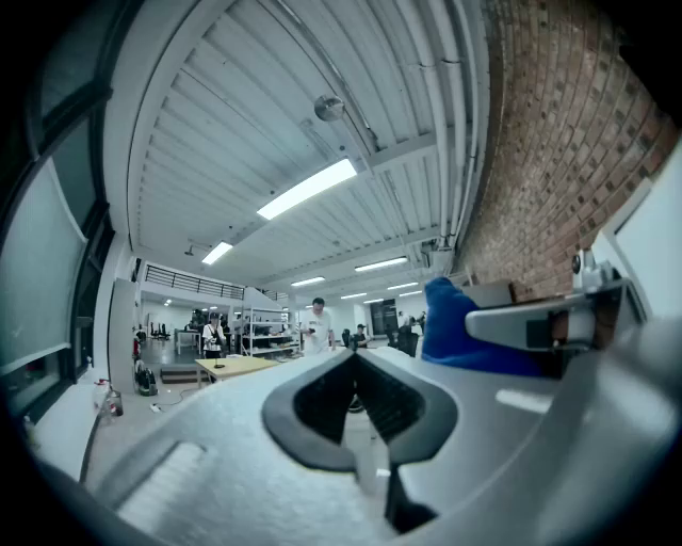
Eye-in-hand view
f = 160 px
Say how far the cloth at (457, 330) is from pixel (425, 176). Around 2.13m.
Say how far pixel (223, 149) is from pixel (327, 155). Around 1.04m.
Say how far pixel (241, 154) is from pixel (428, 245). Around 3.59m.
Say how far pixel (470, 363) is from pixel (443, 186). Around 1.77m.
